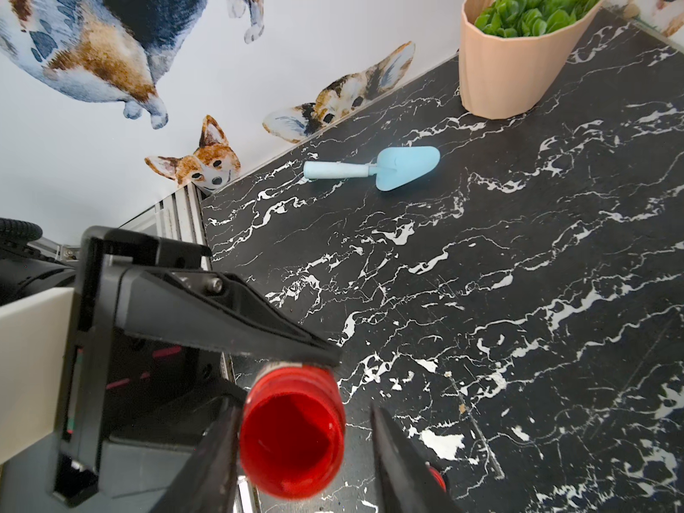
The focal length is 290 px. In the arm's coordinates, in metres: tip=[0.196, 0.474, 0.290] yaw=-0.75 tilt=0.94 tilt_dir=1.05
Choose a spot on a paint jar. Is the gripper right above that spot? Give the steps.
Paint jar: at (291, 439)
Going straight down, the gripper lands at: (306, 423)
Offset right in the image ≈ -0.004 m
Offset up in the image ≈ -0.004 m
Image right, in the arm's axes = (cos(yaw), sin(yaw)) = (cos(-0.75), sin(-0.75)) = (0.732, -0.682)
Image up, in the arm's axes = (-sin(yaw), cos(yaw)) = (0.682, 0.732)
Move = offset right × image right + offset up × image up = -0.004 × (0.732, -0.682) + (-0.004) × (0.682, 0.732) = (-0.006, 0.000) m
Target = tip + move = (0.196, 0.474) + (-0.006, 0.000) = (0.190, 0.474) m
Distance to move = √((-0.006)² + 0.000²) = 0.006 m
Lined up (within 0.02 m)? 0.006 < 0.02, so yes
